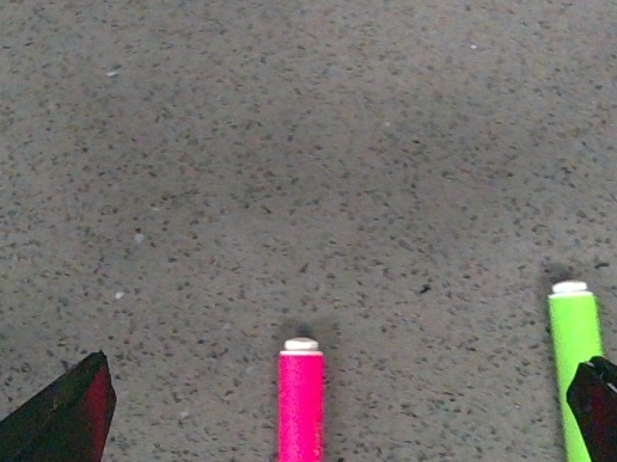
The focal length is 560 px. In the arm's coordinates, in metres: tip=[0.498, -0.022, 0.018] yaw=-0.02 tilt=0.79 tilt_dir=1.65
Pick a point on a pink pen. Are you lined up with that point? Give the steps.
Pink pen: pixel (300, 457)
Where the gripper would land if it went straight down: (332, 383)
Gap right in the image ≈ -0.011 m
Gap up in the image ≈ -0.024 m
Image right, in the arm's axes = (cos(yaw), sin(yaw)) = (cos(-0.02), sin(-0.02)) = (1.000, -0.020)
Image up, in the arm's axes = (-sin(yaw), cos(yaw)) = (0.020, 1.000)
Move = gap right × image right + gap up × image up = -0.011 × (1.000, -0.020) + (-0.024) × (0.020, 1.000) = (-0.011, -0.024) m
Target = tip + move = (0.498, -0.022) + (-0.011, -0.024) = (0.487, -0.046) m
Distance to move = √((-0.011)² + (-0.024)²) = 0.026 m
Lined up (within 0.02 m)? 0.026 ≥ 0.02, so no
